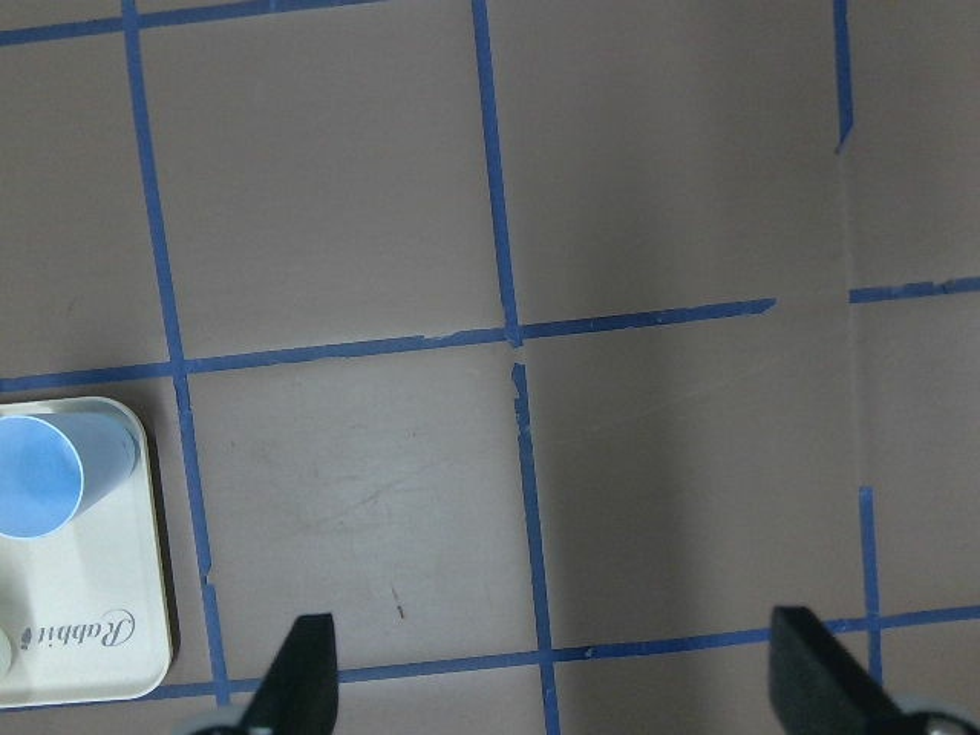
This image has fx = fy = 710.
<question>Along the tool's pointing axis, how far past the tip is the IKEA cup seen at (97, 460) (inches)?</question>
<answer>11.2in.</answer>
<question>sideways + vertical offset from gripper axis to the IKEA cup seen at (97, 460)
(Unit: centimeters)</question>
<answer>It's 26.6cm to the left and 3.2cm down.</answer>
